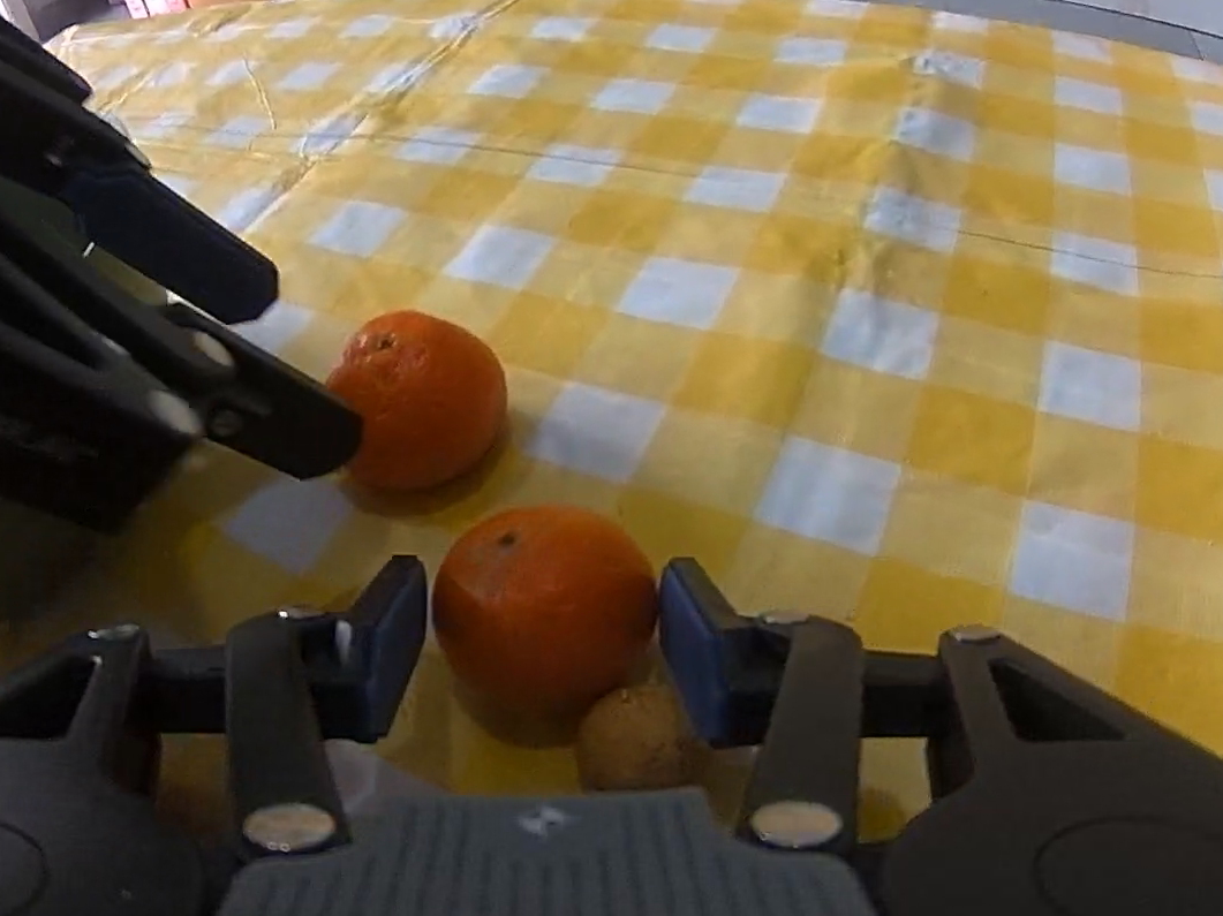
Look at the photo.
Give a pixel on an orange, and its distance along the optical axis in metres. Don't guess: give 'None' if it isn't shown. x=544, y=612, 0.132 m
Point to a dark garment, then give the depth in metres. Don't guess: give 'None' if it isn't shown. None
